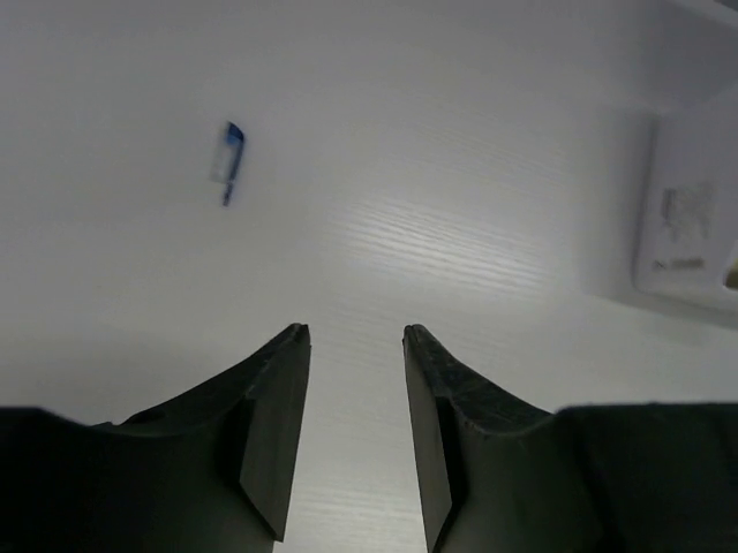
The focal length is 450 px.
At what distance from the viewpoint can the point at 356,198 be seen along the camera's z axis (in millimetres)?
293

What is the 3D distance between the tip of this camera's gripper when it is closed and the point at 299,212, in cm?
15.3

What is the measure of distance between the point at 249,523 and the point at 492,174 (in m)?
0.285

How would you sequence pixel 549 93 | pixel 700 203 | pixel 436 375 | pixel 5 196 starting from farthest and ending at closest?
pixel 549 93, pixel 700 203, pixel 5 196, pixel 436 375

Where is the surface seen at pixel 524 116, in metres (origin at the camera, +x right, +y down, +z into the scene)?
(0.110, -0.120, 0.324)

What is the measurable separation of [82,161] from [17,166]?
0.032 metres

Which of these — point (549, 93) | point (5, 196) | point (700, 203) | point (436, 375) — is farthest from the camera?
point (549, 93)

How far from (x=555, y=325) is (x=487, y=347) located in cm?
5.7

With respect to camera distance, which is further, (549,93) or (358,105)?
(549,93)

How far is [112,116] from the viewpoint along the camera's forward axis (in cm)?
25.9

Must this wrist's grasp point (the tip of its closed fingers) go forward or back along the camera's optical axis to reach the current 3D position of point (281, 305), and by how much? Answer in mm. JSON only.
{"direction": "forward", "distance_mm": 131}

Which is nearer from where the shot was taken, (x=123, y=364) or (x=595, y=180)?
(x=123, y=364)

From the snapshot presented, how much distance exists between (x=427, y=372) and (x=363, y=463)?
8.48 inches

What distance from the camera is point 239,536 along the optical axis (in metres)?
0.080

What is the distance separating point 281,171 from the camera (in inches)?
11.11

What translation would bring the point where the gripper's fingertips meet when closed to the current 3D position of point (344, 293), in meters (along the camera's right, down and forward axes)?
(-0.012, -0.010, 0.141)

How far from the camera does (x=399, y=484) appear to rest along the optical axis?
0.296 m

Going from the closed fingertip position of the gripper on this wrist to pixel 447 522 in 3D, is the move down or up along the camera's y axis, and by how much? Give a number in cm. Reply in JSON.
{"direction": "down", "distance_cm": 2.2}

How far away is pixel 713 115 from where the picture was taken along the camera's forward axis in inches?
11.95

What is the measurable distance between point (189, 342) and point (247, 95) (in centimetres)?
15.6

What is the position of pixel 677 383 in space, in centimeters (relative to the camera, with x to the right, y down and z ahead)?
(24.1, 7.9, 35.2)

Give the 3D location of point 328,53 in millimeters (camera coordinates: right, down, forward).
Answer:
(-29, -149, 291)

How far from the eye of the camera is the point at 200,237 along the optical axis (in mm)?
270

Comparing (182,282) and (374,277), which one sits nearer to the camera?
(182,282)

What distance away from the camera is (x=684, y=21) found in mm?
360

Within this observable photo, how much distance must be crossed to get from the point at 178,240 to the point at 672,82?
0.391 metres

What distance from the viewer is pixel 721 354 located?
0.363m
